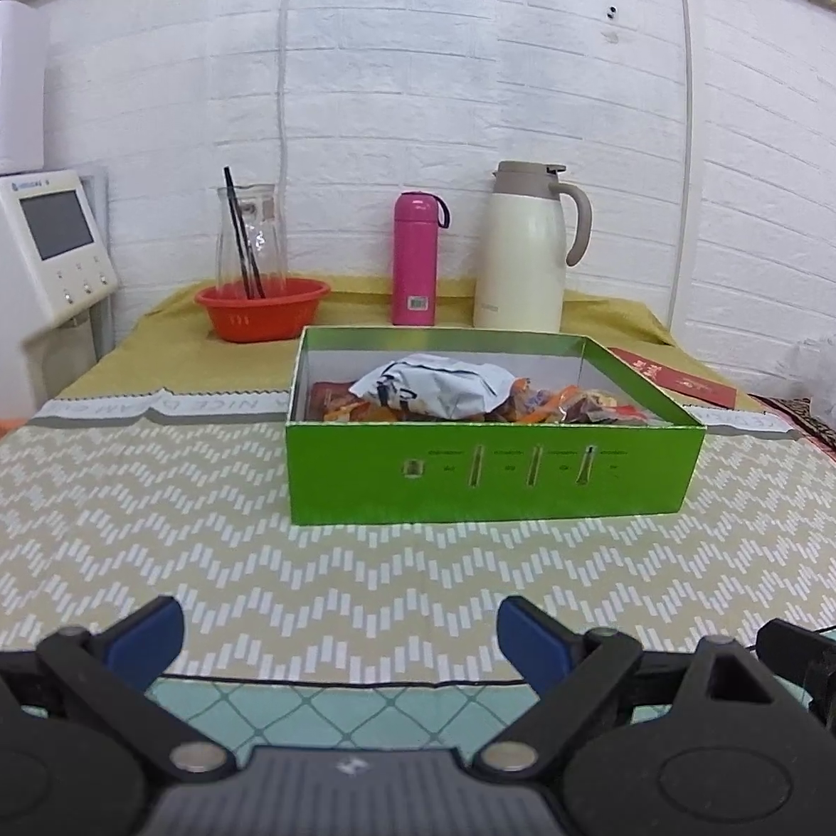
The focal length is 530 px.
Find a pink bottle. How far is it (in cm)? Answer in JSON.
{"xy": [417, 257], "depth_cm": 69.2}
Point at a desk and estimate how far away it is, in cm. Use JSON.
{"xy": [127, 541], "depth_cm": 30.6}
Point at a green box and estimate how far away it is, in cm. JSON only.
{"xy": [490, 474], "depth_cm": 30.9}
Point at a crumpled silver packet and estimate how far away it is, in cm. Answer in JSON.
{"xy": [433, 385], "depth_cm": 33.3}
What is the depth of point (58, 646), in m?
0.083
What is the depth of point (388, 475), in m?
0.307
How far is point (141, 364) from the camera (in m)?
0.594
